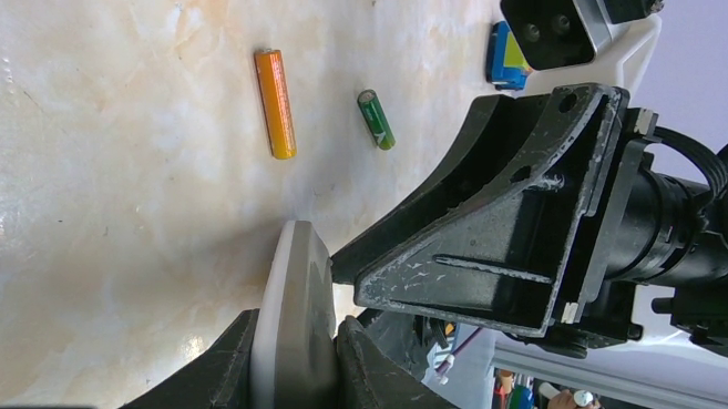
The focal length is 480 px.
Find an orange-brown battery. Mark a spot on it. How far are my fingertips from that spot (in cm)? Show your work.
Where the fingertips would meet: at (295, 327), depth ~ 14.9 cm
Orange-brown battery: at (275, 104), depth ~ 19.3 cm
Forward = object depth - fingertip depth = 19.3 - 14.9 = 4.4 cm
Right of the fingertips ~ -0.8 cm
Down from the fingertips ~ -8.4 cm
Straight-line distance = sqrt(forward**2 + right**2 + down**2) = sqrt(4.4**2 + (-0.8)**2 + (-8.4)**2) = 9.5 cm
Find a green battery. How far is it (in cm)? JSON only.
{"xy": [376, 120], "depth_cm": 27.4}
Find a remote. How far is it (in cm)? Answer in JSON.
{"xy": [297, 277], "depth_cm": 14.9}
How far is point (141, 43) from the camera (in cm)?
14.4
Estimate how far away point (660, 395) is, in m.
0.662
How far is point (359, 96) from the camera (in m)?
0.265
